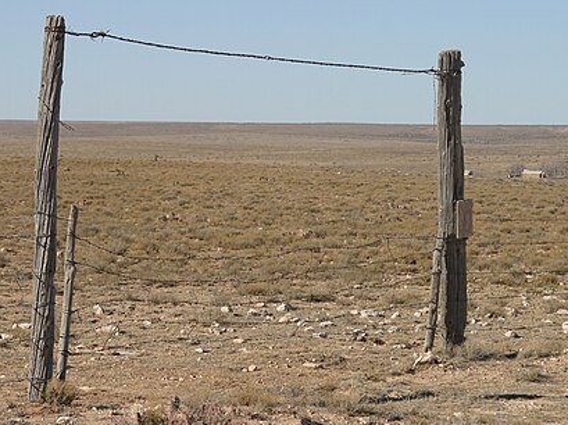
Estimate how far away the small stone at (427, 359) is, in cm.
1149.2
